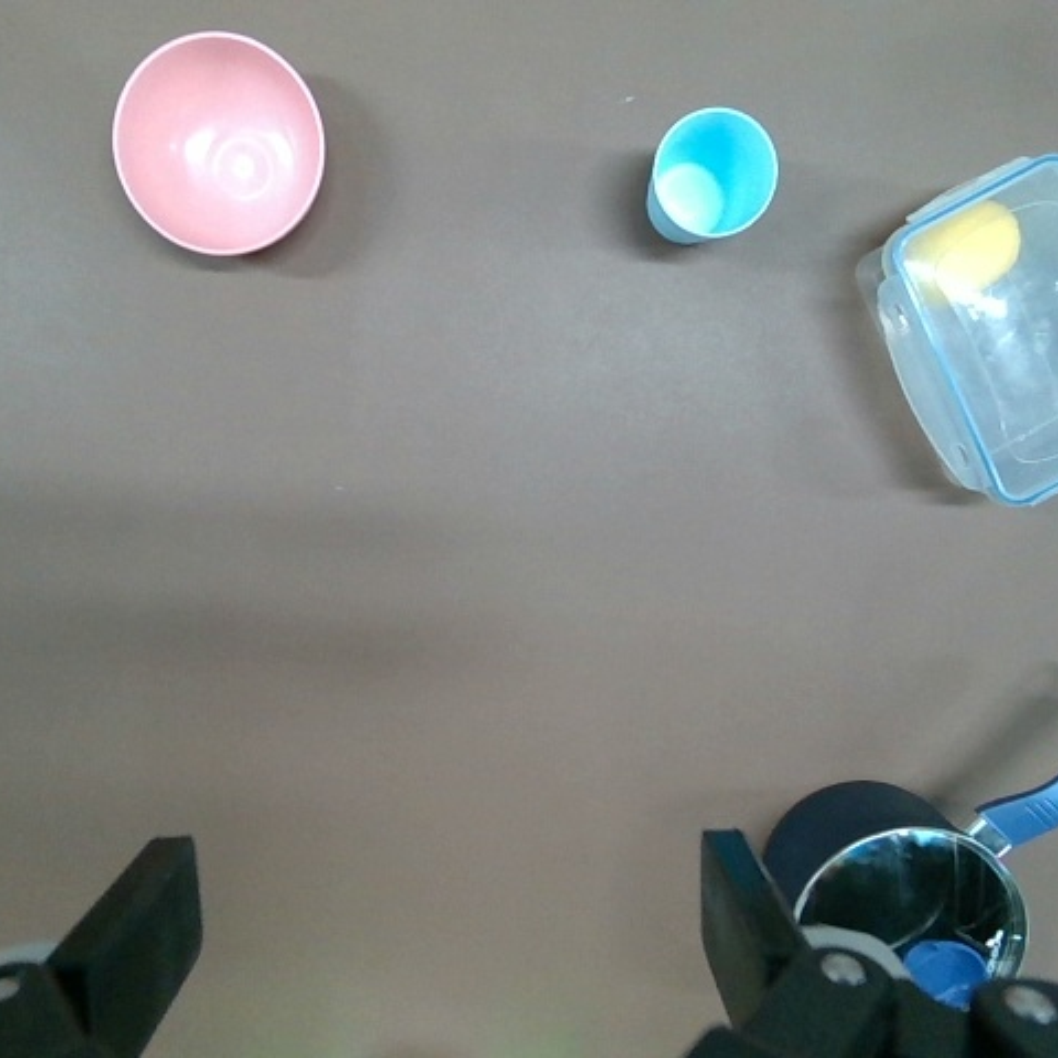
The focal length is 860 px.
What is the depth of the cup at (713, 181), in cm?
54.9
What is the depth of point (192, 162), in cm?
57.6
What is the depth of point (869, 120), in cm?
58.7
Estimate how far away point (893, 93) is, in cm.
58.4
